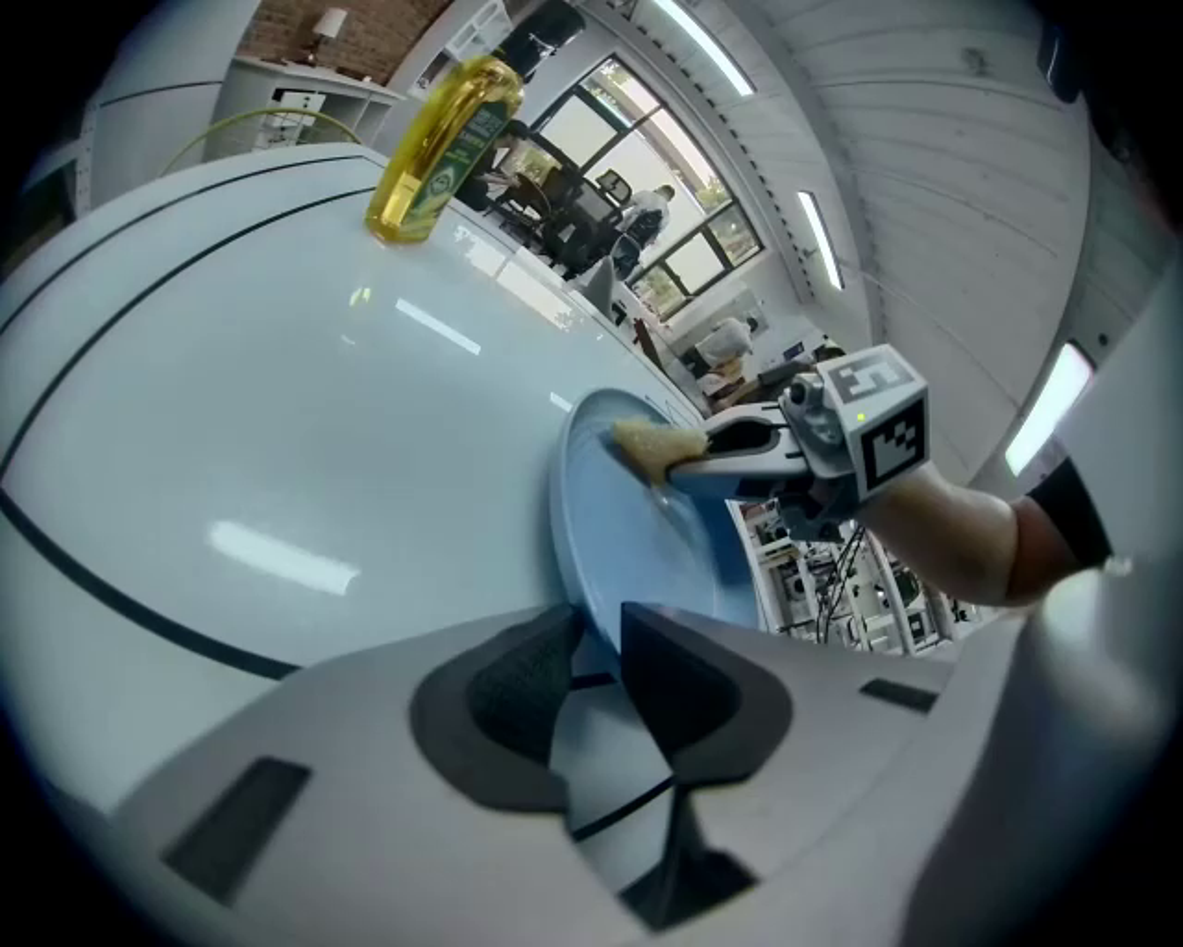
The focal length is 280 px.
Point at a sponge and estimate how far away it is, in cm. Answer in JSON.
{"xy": [651, 444], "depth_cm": 21.1}
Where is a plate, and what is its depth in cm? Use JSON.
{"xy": [631, 541], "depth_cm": 17.3}
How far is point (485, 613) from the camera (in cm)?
10.6
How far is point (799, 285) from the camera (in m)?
3.449
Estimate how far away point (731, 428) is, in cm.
22.6
